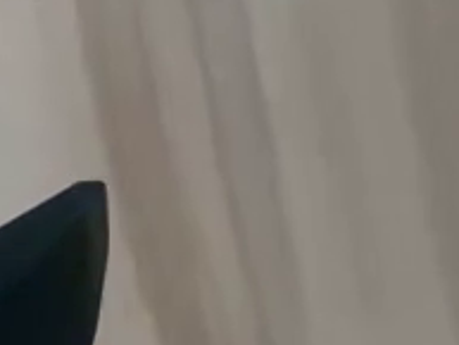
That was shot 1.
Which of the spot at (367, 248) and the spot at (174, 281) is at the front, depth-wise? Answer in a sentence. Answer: In the depth comparison of the spot at (367, 248) and the spot at (174, 281), the closer one is the spot at (367, 248).
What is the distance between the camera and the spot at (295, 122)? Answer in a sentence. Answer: The spot at (295, 122) lies at roughly 28.1 cm from the camera.
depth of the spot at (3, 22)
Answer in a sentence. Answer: Relative to the camera, the spot at (3, 22) sits at a depth of 33.4 cm.
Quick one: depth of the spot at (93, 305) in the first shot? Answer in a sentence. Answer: The z-distance from the camera to the spot at (93, 305) in the first shot is 10.1 cm.
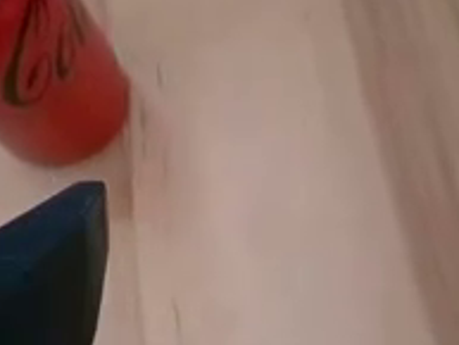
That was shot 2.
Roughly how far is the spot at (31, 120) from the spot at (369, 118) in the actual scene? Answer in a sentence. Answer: In the real scene, the spot at (31, 120) and the spot at (369, 118) are separated by 14.3 cm, point to point.
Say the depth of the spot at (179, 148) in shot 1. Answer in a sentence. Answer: The spot at (179, 148) in shot 1 lies at roughly 33.4 cm from the camera.
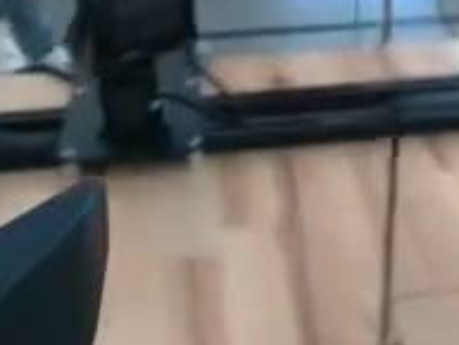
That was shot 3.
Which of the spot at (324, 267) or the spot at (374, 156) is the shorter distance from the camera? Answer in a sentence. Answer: Between the spot at (324, 267) and the spot at (374, 156), the one that comes first in depth is the spot at (324, 267).
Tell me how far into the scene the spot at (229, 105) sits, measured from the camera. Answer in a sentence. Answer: The distance from the camera to the spot at (229, 105) is 72.5 cm.
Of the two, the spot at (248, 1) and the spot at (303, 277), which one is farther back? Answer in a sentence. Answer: Comparing how far the spot at (248, 1) and the spot at (303, 277) are from the camera, the farther is the spot at (248, 1).
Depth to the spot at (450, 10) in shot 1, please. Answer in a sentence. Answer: The camera is separated from the spot at (450, 10) in shot 1 by 26.7 cm.
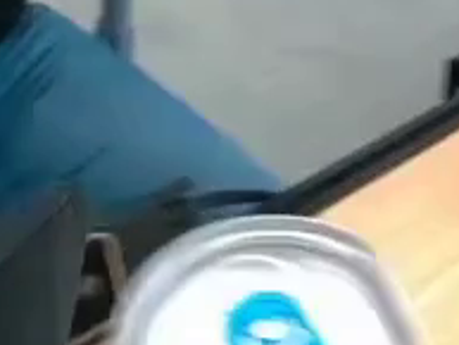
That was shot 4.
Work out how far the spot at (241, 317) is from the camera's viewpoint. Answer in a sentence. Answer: The spot at (241, 317) has a depth from the camera of 13.8 cm.
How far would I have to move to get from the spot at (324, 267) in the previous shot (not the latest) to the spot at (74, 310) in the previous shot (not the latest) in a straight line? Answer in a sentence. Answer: As the crow flies, the spot at (324, 267) in the previous shot (not the latest) to the spot at (74, 310) in the previous shot (not the latest) is 47.8 cm.
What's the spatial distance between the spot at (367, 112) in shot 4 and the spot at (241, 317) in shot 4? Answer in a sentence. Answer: The actual distance between the spot at (367, 112) in shot 4 and the spot at (241, 317) in shot 4 is close to 153.4 cm.
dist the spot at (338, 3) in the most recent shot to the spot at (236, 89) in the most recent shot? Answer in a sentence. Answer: The actual distance between the spot at (338, 3) in the most recent shot and the spot at (236, 89) in the most recent shot is close to 45.6 cm.
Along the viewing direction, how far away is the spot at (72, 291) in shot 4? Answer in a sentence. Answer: The estimated depth of the spot at (72, 291) in shot 4 from the camera is 10.2 cm.
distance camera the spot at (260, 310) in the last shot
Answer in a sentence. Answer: The depth of the spot at (260, 310) in the last shot is 13.9 cm.
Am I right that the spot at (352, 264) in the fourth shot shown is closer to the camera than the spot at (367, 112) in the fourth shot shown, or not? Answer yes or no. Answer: Yes.
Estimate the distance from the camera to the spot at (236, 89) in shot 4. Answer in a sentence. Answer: From where the picture was taken, the spot at (236, 89) in shot 4 is about 171.9 cm away.
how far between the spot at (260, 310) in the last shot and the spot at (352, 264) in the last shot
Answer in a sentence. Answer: From the spot at (260, 310) in the last shot to the spot at (352, 264) in the last shot it is 1.9 cm.
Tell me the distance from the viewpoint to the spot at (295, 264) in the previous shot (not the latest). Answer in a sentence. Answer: The range from the camera to the spot at (295, 264) in the previous shot (not the latest) is 56.6 cm.
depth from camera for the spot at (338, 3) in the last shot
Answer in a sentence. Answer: The z-distance from the camera to the spot at (338, 3) in the last shot is 198.3 cm.
